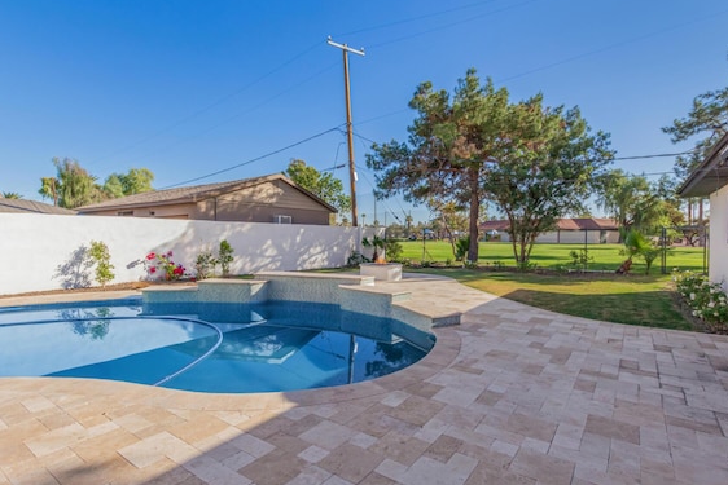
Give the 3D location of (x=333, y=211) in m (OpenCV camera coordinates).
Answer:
(-1.63, -1.67, 19.26)

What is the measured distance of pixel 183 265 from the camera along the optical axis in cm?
1233

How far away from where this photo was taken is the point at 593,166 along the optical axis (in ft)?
47.2

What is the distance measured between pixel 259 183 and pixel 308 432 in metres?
14.4

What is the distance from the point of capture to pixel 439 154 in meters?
15.7

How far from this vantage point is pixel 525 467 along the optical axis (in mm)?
2320

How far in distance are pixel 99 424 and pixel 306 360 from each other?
3.23 meters

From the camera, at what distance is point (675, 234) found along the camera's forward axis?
1455 cm

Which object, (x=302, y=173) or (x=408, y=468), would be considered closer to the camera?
(x=408, y=468)

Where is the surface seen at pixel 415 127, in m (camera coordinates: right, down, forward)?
(2.30, -5.21, 16.33)

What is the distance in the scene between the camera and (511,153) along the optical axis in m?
15.0

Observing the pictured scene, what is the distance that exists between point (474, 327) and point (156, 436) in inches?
182

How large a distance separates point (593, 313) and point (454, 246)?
11426 mm

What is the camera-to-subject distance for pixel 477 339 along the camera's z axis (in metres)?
5.23

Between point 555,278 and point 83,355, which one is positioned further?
point 555,278

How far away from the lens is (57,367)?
550 centimetres

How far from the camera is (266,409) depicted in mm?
3123

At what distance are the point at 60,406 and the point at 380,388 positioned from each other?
2.90 m

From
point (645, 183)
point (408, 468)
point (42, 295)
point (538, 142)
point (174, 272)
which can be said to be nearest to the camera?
point (408, 468)

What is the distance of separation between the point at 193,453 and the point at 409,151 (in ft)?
50.8

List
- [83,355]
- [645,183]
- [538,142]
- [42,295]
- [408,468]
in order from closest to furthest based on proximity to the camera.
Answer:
[408,468] < [83,355] < [42,295] < [538,142] < [645,183]

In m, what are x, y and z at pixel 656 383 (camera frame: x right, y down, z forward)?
(3.01, 1.45, 3.71)

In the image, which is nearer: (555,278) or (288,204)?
(555,278)
